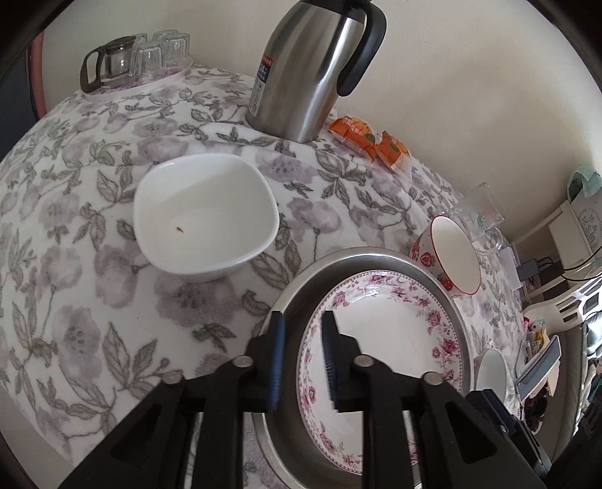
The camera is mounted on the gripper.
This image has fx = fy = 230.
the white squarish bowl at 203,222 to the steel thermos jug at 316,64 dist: 23.4 centimetres.
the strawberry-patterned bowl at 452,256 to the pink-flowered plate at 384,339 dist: 19.5 centimetres.
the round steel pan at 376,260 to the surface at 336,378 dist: 14.2 centimetres.
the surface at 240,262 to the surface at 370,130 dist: 34.5 centimetres.
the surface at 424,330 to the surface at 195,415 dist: 22.2 centimetres.
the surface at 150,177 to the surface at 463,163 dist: 64.0 centimetres.
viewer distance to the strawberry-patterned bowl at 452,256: 29.4 centimetres.
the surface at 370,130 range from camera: 34.8 centimetres.
